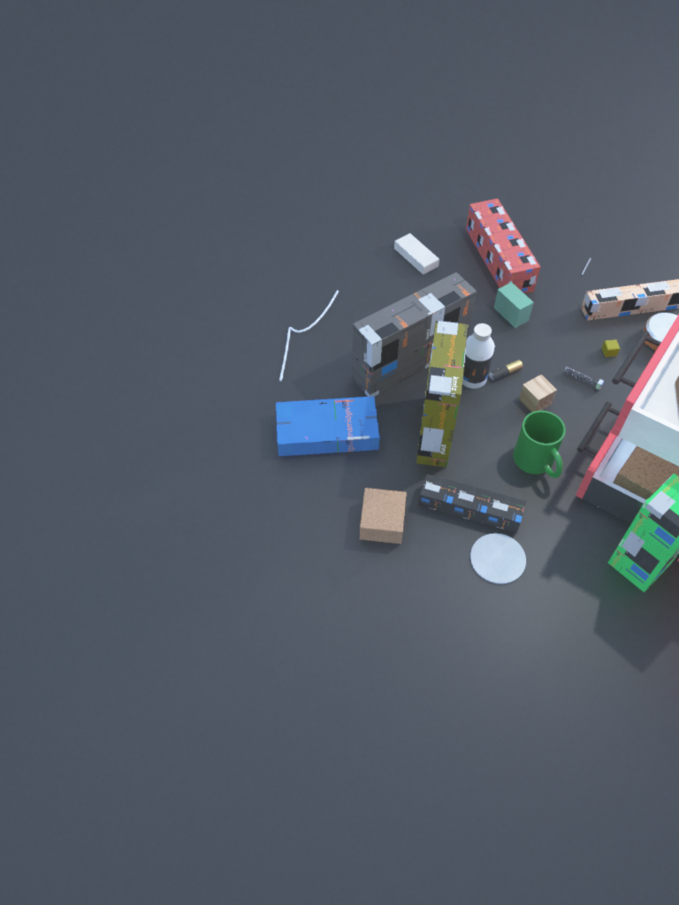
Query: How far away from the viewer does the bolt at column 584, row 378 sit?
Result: About 1.53 meters
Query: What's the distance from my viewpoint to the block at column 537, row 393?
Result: About 1.47 meters
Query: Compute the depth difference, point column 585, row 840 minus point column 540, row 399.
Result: About -0.37 meters
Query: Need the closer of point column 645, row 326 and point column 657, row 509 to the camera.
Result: Point column 657, row 509
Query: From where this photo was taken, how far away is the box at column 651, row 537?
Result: About 1.20 meters
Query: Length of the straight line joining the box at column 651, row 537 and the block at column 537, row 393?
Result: About 0.37 meters
